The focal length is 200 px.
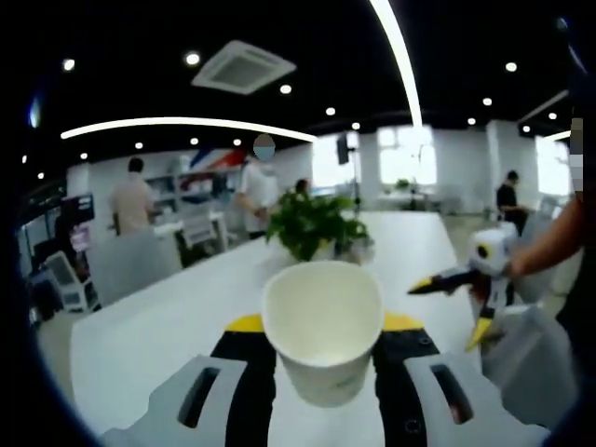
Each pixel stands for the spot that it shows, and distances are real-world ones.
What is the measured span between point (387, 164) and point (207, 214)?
4619mm

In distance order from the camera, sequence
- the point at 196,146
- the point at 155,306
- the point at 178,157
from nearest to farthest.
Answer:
the point at 155,306, the point at 178,157, the point at 196,146

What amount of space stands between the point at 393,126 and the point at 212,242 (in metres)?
5.212

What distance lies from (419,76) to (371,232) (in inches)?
129.34

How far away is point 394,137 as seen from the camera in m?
4.783

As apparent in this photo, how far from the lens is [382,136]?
4.948 metres

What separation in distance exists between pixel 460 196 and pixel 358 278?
18.363ft

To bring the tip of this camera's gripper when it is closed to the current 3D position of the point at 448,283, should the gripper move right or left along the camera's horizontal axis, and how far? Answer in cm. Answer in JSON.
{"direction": "right", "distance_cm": 24.4}

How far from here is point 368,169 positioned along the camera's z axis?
17.646ft

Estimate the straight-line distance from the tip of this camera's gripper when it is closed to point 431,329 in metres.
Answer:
0.416

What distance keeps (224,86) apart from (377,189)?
4605 millimetres

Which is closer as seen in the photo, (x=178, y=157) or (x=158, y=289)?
(x=158, y=289)

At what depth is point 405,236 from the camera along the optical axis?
1.084m

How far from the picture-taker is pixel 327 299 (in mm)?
102

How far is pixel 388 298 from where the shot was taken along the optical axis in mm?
536

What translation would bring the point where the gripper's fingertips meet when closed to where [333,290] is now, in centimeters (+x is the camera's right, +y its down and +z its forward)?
(1.2, -1.8, -2.0)

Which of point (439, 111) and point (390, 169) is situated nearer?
point (439, 111)

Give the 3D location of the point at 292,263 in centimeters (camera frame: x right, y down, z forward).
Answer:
(-10.8, 15.1, 87.5)

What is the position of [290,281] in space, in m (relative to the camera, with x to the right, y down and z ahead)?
(-0.014, 0.027, 0.101)

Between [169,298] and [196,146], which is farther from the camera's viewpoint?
[196,146]

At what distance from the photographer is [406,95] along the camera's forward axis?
3287mm

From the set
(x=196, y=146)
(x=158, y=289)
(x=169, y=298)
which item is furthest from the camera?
(x=196, y=146)

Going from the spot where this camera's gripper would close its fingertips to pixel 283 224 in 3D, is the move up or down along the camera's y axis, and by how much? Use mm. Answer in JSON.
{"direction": "up", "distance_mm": 66}

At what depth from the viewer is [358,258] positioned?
751 millimetres

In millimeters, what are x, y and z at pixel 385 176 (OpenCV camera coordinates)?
(1889, -1464, 5178)

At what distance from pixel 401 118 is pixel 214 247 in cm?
543.4

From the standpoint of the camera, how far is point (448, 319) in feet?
1.262
